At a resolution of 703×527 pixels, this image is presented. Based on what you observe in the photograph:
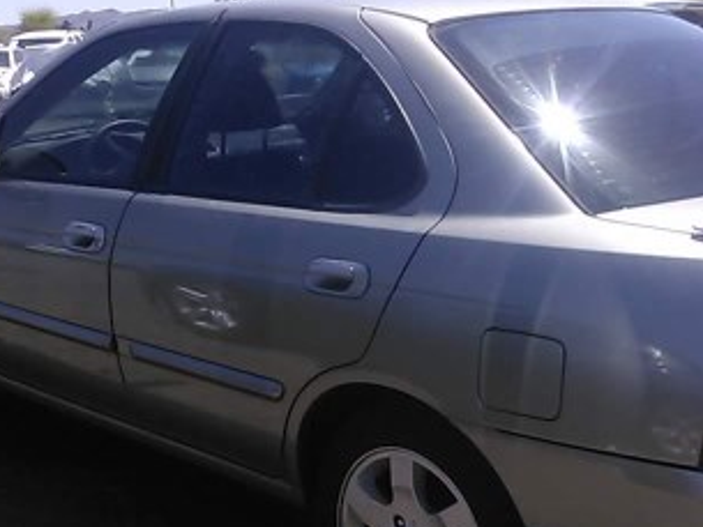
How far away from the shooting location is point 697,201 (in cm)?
262

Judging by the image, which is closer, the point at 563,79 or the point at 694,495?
the point at 694,495

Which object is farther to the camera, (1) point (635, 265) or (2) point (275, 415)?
(2) point (275, 415)

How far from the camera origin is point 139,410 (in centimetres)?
363

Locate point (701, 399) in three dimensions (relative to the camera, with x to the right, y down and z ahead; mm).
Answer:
(657, 254, 2182)

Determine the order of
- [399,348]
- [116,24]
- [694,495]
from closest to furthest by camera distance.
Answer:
[694,495], [399,348], [116,24]

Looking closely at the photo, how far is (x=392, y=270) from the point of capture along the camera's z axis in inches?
107

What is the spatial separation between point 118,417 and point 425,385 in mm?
1463

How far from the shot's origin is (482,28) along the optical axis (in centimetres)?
310

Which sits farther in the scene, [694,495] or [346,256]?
[346,256]

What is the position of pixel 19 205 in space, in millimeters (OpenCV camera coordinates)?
(-1090, -186, 4051)

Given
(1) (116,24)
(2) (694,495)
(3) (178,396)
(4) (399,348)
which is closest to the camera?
(2) (694,495)

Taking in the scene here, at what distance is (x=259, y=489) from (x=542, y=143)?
50.1 inches

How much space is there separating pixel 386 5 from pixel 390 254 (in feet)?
2.65

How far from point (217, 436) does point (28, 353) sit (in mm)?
1030

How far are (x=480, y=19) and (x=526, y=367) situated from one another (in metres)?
1.12

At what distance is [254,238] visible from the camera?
10.2 ft

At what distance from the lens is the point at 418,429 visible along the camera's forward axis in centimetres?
269

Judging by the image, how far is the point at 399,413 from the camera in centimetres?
275

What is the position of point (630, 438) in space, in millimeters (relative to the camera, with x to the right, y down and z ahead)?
(541, 339, 2263)

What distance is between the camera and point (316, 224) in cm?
299

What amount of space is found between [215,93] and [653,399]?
179cm

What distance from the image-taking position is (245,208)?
322cm
